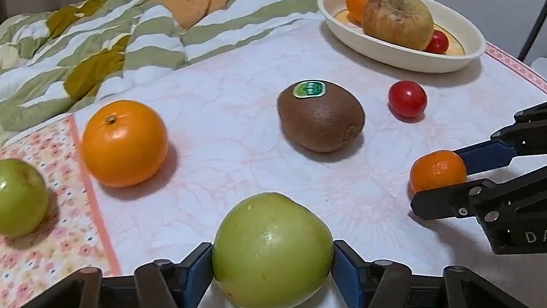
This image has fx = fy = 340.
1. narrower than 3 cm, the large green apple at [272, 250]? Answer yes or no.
No
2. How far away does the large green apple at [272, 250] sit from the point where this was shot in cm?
The large green apple at [272, 250] is at a depth of 12.6 cm.
